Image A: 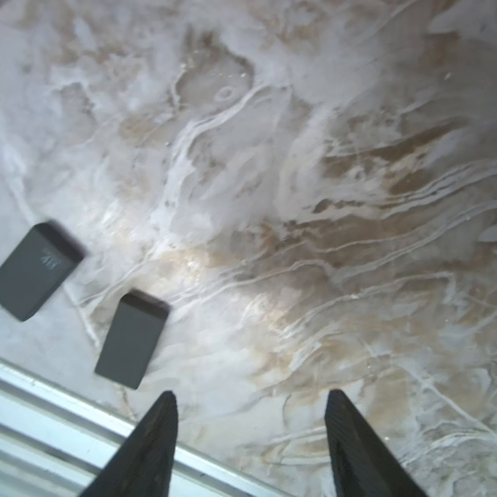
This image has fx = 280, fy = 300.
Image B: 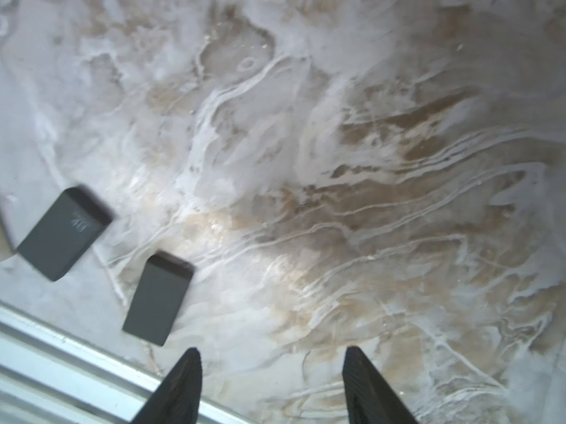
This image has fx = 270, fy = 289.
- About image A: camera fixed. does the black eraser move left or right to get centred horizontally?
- right
